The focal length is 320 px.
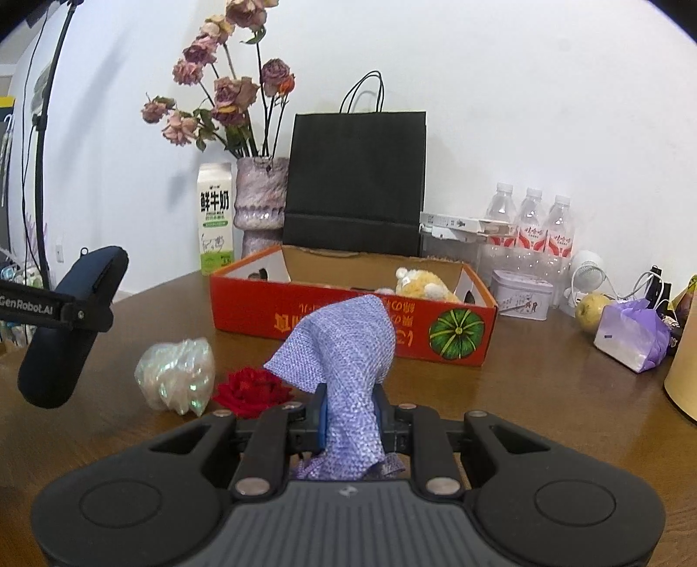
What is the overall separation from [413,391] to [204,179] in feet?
1.826

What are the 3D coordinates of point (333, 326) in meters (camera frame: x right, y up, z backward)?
(-0.008, -0.006, -0.172)

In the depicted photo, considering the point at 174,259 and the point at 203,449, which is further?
the point at 174,259

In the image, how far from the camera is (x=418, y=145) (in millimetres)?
477

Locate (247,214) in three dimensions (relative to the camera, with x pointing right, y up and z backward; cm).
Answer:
(-20.1, 19.9, -59.9)

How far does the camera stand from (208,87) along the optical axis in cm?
64.9

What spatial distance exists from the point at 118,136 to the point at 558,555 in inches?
51.82

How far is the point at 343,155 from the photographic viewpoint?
1.739ft

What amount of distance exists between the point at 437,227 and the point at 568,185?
319 millimetres

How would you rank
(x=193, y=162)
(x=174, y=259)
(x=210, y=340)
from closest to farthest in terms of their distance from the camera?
(x=210, y=340)
(x=193, y=162)
(x=174, y=259)

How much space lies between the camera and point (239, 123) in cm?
50.0

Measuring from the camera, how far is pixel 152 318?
41.3 centimetres

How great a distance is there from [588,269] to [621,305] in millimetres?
162

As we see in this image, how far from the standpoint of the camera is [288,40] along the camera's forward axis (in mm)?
563

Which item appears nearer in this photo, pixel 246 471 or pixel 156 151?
pixel 246 471

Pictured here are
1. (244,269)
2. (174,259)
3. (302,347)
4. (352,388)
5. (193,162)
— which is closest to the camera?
(352,388)

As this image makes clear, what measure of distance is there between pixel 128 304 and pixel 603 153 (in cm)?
96.3

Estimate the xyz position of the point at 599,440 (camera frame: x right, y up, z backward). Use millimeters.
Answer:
(225, -113, -211)

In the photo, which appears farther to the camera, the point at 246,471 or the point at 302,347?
the point at 302,347

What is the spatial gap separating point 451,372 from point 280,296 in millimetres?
202

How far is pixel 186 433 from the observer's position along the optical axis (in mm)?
75

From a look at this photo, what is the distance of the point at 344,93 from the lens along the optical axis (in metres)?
0.583

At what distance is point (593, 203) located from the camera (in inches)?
19.75
